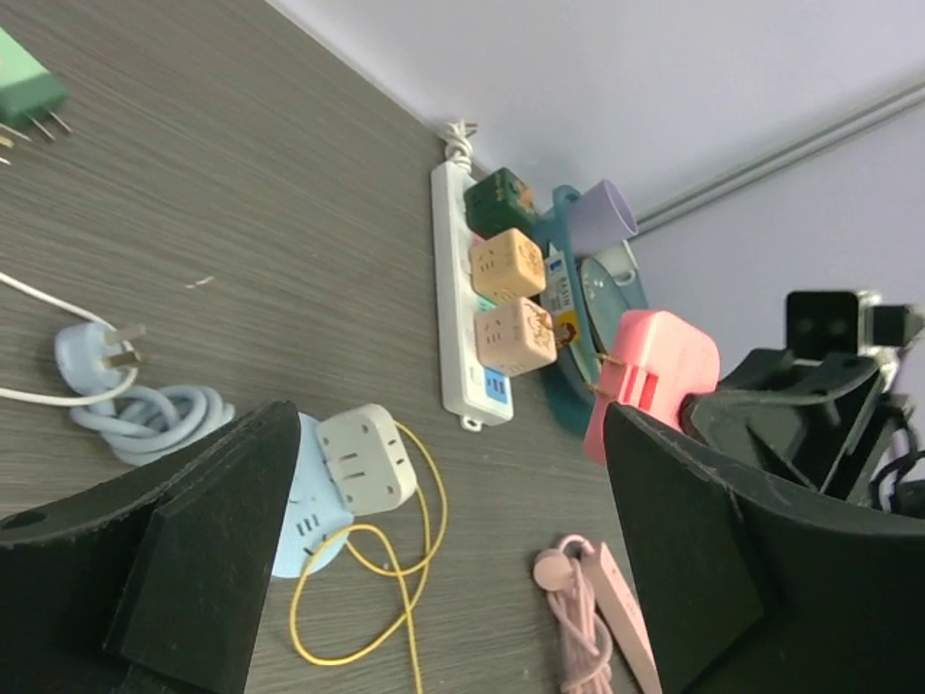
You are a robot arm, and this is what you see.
Measure the sideways offset of the white adapter seen at (370, 469) from the jaws. Measure in m. Leave out the unit. Positive means right.
-0.053
Give the horizontal offset in the image from the fingertips to the pink adapter seen at (662, 360). Measure in m. Leave out the unit. Positive means right.
0.081
how far till the fingertips are even with the white adapter seen at (370, 469)
Measure in m. Leave out the unit.
0.084
